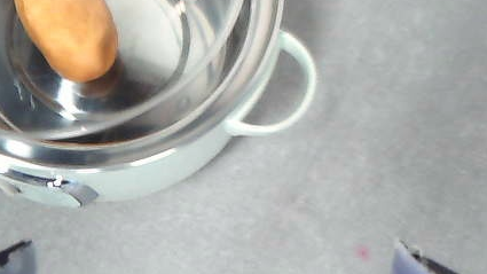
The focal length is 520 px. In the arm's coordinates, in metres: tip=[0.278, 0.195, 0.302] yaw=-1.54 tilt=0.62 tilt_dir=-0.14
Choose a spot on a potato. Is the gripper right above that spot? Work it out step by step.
Potato: pixel (63, 13)
Where the gripper would land: (174, 271)
Error right in the picture ≈ -0.080 m
Error up in the picture ≈ 0.156 m
Picture right, in the arm's axes = (cos(yaw), sin(yaw)) = (cos(-1.54), sin(-1.54)) = (0.031, -1.000)
Picture up, in the arm's axes = (-sin(yaw), cos(yaw)) = (1.000, 0.031)
Move = error right × picture right + error up × picture up = -0.080 × (0.031, -1.000) + 0.156 × (1.000, 0.031) = (0.154, 0.085) m
New position = tip + move = (0.278, 0.195) + (0.154, 0.085) = (0.432, 0.280) m
Length of the move = √(0.154² + 0.085²) = 0.176 m
Lined up (within 0.02 m)? 0.176 ≥ 0.02, so no
